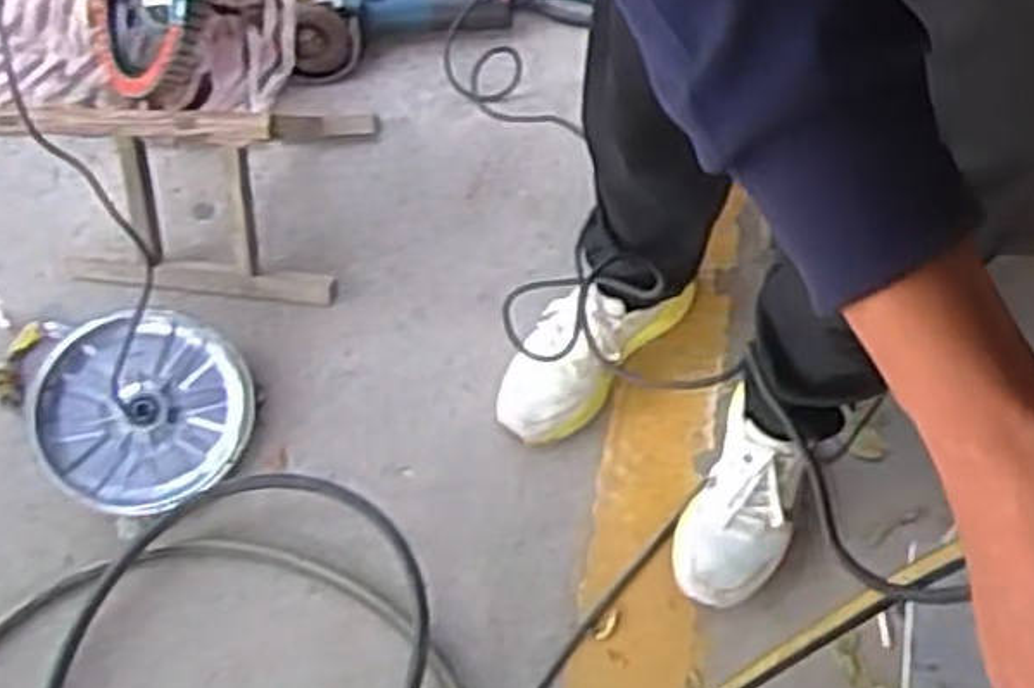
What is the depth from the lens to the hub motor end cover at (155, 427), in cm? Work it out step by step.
Edges: (25, 411), (257, 411)
Actual span parallel to the image plane ≈ 24.2 cm
Apparent span = 257 - 25 = 232 px
Focal length ≈ 1120 px
Depth = focal length · actual span / apparent span = 1120 · 24.2 / 232 = 116.8 cm
